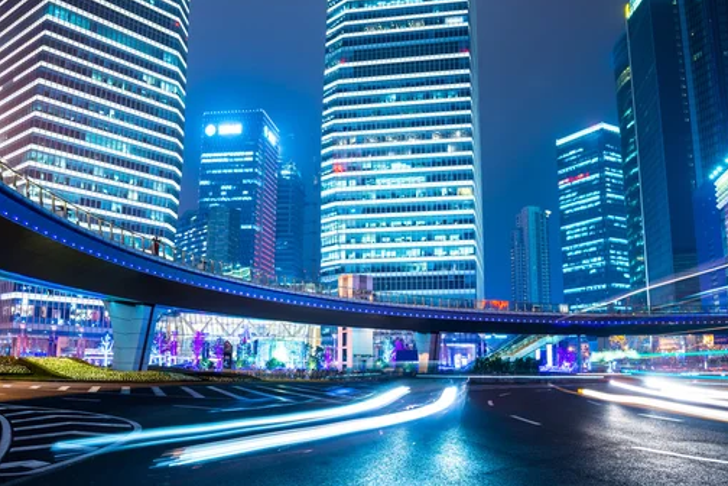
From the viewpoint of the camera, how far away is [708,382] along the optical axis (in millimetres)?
43426

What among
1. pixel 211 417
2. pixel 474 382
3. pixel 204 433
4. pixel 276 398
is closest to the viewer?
pixel 204 433

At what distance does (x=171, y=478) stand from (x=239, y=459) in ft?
6.33

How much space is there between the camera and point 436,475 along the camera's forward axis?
9.21m

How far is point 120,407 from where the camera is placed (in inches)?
843

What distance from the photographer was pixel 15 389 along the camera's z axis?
1160 inches

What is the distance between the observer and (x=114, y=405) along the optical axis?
72.1ft

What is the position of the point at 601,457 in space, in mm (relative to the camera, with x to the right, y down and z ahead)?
(4729, 4275, 10585)

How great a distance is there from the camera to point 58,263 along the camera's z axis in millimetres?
39905

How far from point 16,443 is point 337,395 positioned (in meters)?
19.2

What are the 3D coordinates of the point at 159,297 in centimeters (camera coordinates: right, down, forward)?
(-1958, 525, 5288)

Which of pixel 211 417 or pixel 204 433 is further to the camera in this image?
pixel 211 417

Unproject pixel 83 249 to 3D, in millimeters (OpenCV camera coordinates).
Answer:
(-19699, 495, 38925)

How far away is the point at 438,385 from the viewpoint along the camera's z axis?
4066cm

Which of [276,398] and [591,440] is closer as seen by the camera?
[591,440]

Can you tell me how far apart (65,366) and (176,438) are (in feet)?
113

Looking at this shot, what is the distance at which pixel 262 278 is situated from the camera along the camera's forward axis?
57372 millimetres

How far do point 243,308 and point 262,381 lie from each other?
16.5 meters

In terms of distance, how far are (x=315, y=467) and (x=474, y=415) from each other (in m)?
10.4

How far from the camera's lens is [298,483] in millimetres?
8596

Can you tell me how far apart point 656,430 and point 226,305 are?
50892 mm

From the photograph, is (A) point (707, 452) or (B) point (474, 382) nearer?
(A) point (707, 452)

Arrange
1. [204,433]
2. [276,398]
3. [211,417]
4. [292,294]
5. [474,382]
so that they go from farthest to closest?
[292,294], [474,382], [276,398], [211,417], [204,433]
